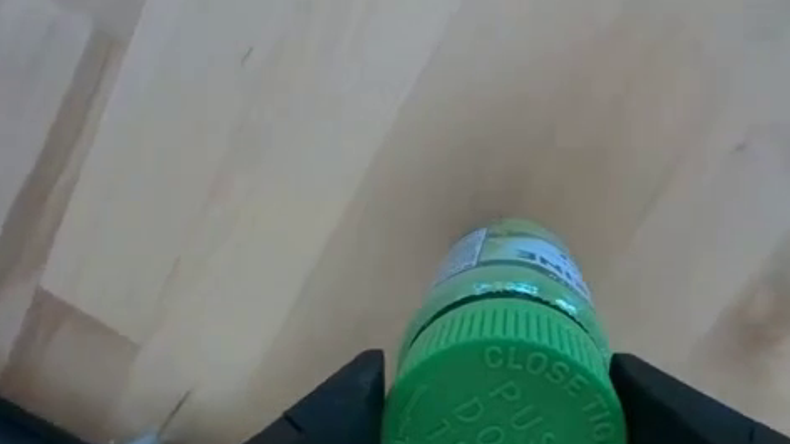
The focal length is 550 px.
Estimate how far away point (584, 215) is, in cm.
19.6
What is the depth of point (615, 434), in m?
0.092
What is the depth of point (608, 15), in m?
0.178
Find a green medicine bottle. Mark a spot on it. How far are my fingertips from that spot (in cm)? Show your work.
Where the fingertips would meet: pixel (503, 389), depth ≈ 11.0 cm
Green medicine bottle: pixel (502, 322), depth ≈ 9.5 cm
Ahead = object depth − fingertip depth = 9.5 − 11.0 = -1.5 cm
Right of the fingertips ≈ -0.1 cm
Down from the fingertips ≈ -1.4 cm
Distance = √(ahead² + right² + down²) = √((-1.5)² + (-0.1)² + (-1.4)²) = 2.1 cm
